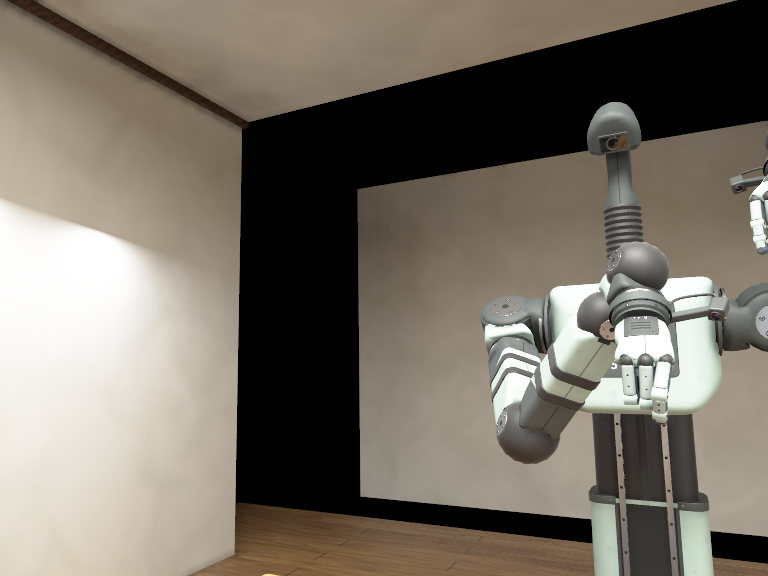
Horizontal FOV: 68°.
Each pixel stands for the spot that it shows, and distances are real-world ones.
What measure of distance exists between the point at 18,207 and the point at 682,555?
8.619ft

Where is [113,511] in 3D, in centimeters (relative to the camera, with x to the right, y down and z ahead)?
(-128.1, 105.9, 271.5)

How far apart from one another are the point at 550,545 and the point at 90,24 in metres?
3.77

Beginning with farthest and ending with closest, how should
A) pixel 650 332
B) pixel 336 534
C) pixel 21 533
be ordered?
pixel 336 534
pixel 21 533
pixel 650 332

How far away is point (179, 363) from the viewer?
3.15m

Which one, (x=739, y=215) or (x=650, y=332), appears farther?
(x=739, y=215)

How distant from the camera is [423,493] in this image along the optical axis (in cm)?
463.4

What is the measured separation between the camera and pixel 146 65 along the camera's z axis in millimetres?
3021

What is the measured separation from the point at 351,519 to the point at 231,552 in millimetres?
1016

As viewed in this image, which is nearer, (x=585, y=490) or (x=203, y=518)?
(x=203, y=518)

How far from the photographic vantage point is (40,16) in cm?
253.3

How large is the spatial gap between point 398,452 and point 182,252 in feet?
8.31

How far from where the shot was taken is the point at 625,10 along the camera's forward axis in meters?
2.62

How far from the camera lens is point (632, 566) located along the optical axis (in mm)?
1090

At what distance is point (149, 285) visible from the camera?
300.1 cm

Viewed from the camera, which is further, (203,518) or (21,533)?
(203,518)

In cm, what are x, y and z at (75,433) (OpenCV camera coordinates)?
(-138.4, 65.3, 257.1)

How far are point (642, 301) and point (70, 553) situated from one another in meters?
2.75

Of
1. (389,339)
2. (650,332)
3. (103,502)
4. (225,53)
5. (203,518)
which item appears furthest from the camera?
(389,339)

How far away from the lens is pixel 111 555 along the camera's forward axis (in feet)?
8.82

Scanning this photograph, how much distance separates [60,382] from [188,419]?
0.80 meters

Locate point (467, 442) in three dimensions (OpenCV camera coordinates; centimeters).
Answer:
(65.9, 121.9, 452.1)

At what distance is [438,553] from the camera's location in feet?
11.11
